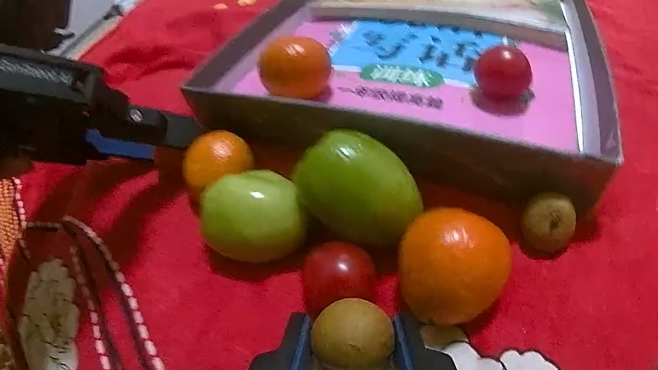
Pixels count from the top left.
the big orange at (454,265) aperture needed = 39 mm.
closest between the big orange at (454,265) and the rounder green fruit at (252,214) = The big orange.
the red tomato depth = 129 mm.
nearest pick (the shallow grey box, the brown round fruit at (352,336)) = The brown round fruit.
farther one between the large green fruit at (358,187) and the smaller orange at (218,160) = The smaller orange.
